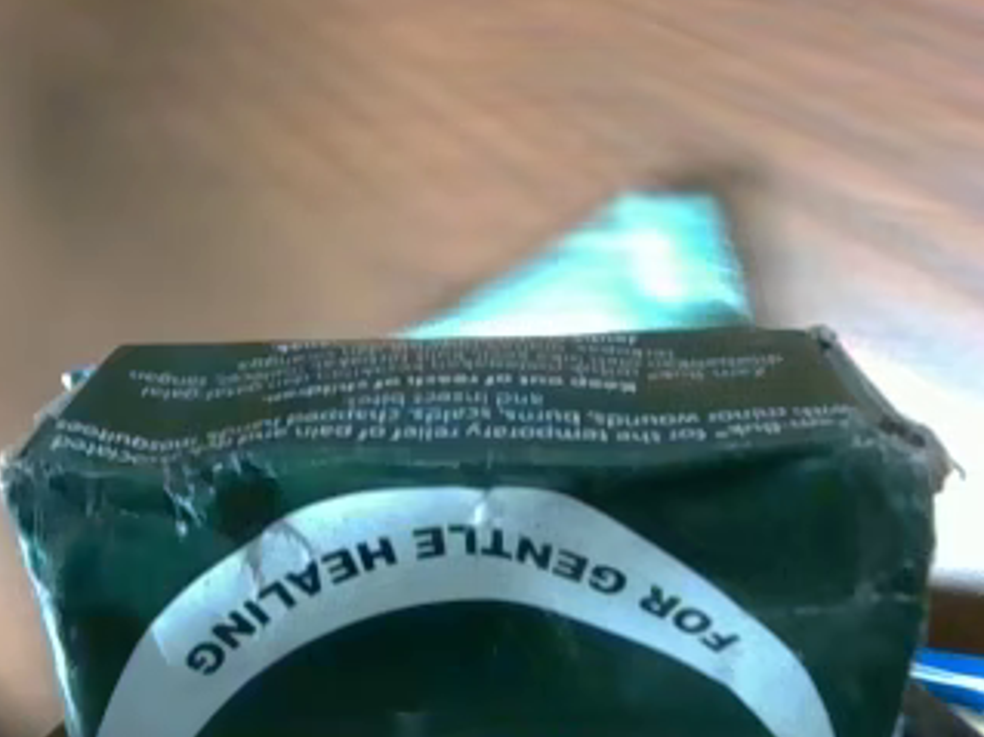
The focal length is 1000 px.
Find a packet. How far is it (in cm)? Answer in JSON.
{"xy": [482, 587], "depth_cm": 6.5}
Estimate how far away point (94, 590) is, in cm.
6.7
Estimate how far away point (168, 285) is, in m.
0.33
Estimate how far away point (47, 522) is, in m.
0.07
